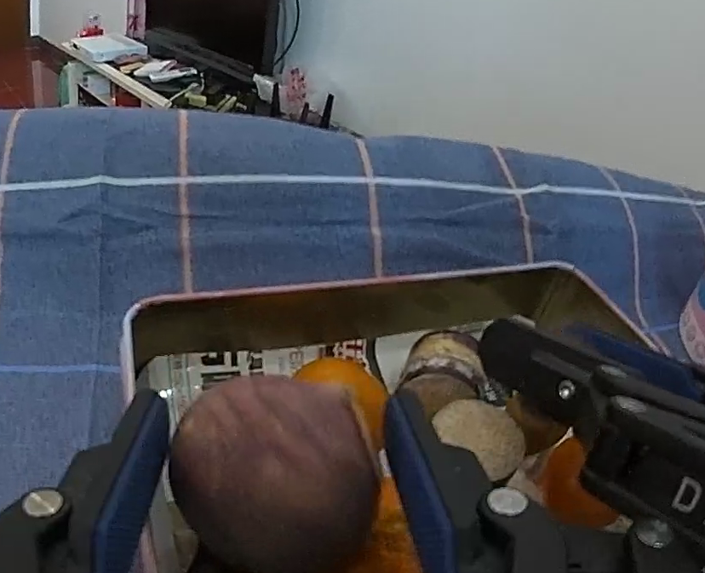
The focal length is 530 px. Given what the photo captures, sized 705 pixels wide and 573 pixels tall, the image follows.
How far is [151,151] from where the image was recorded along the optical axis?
0.23 meters

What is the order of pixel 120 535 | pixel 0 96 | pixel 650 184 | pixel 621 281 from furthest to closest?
pixel 0 96 → pixel 650 184 → pixel 621 281 → pixel 120 535

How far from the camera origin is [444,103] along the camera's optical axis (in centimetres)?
119.0

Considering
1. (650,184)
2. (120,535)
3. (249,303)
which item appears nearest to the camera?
(120,535)

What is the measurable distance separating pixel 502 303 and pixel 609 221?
11.6 centimetres

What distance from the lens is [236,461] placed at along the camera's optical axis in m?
0.09

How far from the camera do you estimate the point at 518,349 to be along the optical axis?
143 millimetres

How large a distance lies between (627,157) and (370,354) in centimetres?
94.6

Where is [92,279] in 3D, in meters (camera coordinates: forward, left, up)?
(0.205, 0.112, 0.002)

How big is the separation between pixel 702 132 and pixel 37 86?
3276mm

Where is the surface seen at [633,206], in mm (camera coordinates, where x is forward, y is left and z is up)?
(307, -188, 50)

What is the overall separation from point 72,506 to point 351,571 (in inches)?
3.01

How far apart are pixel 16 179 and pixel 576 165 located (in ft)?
1.05

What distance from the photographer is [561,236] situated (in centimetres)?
28.2

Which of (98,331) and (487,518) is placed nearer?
(487,518)

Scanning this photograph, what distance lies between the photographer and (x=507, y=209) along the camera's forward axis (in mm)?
274

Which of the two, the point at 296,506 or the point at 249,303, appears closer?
the point at 296,506

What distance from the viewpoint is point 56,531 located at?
0.06 metres

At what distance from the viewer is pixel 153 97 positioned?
140.2 cm

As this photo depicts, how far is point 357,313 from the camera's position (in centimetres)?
20.5

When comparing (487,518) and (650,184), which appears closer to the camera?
(487,518)

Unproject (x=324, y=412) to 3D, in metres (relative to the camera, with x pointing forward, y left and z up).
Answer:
(0.094, 0.005, -0.023)

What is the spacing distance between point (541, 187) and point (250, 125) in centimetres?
16.8
